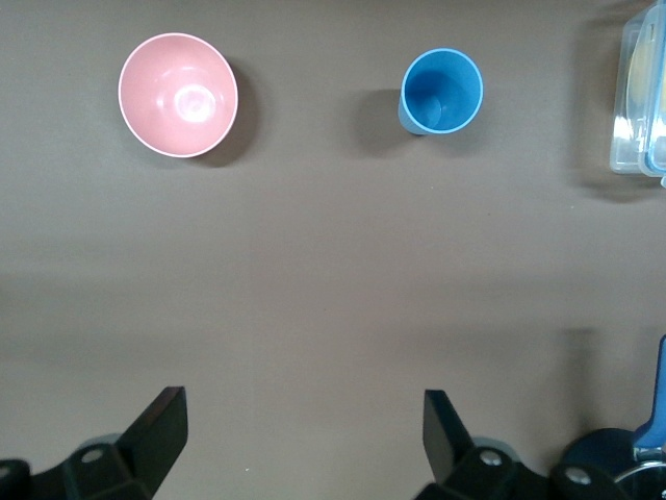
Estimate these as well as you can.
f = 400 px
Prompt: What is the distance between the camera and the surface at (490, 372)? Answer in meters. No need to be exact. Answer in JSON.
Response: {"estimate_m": 0.56}

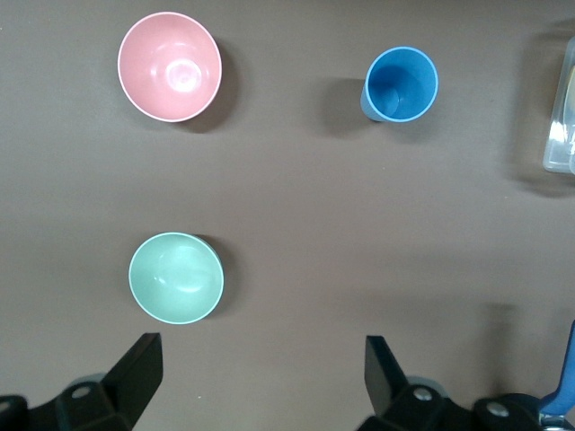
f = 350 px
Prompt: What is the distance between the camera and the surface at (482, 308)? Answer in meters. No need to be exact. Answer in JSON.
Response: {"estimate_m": 0.54}

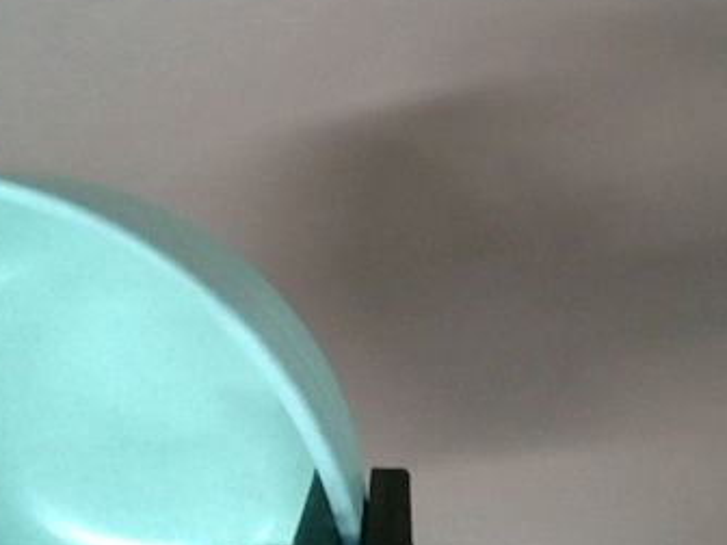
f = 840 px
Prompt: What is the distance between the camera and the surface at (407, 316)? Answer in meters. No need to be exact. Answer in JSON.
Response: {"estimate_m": 0.31}

